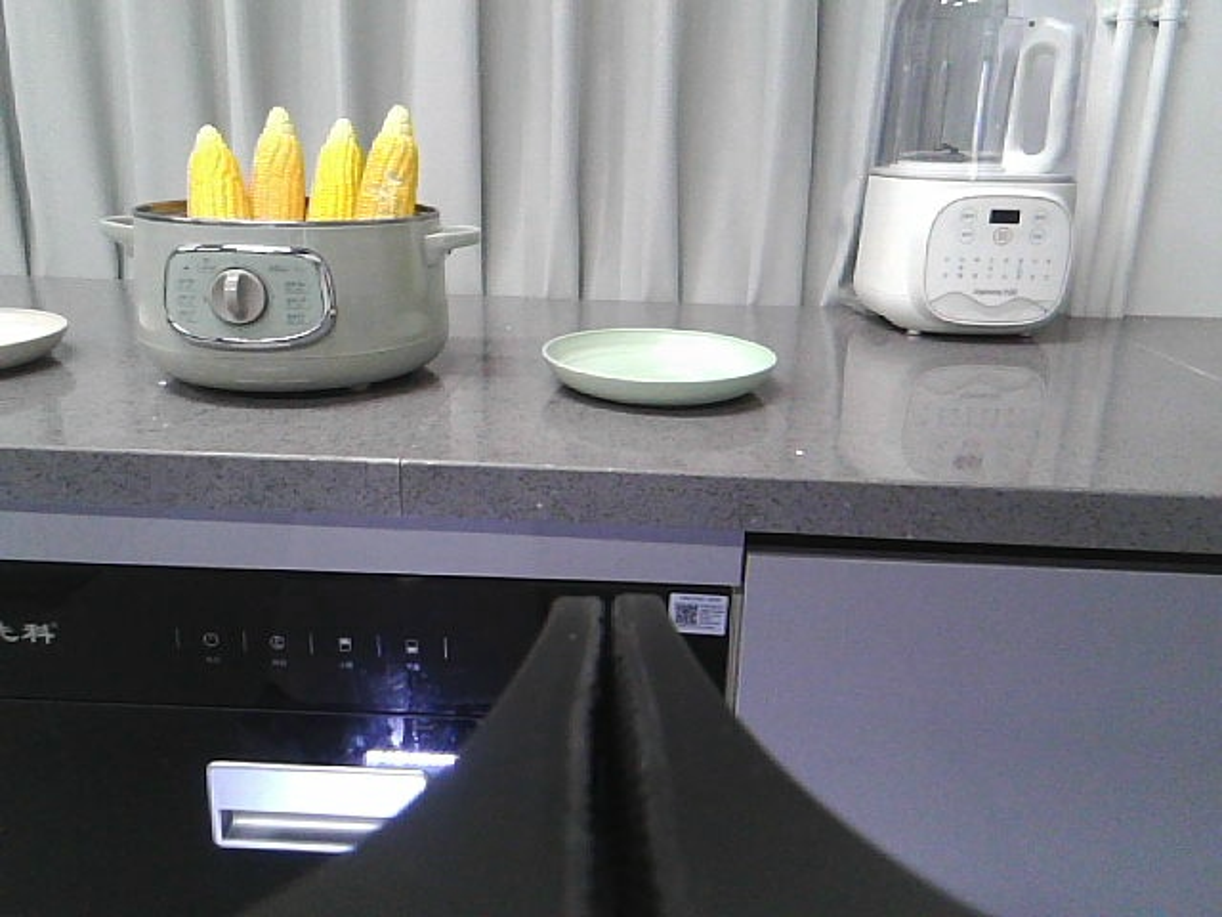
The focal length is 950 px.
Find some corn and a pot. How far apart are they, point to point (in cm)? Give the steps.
Corn: at (214, 172), depth ~ 78.2 cm
Pot: at (249, 306), depth ~ 66.0 cm
Difference in the image plane ~ 14.6 cm
Depth difference = 78.2 - 66.0 = 12.2 cm
Distance = sqrt(difference in the image plane**2 + depth difference**2) = sqrt(14.6**2 + 12.2**2) = 19.0 cm
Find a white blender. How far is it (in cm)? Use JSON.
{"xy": [965, 237], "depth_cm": 97.2}
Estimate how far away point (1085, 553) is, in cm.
61.9
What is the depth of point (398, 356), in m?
0.729
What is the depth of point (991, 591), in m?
0.621
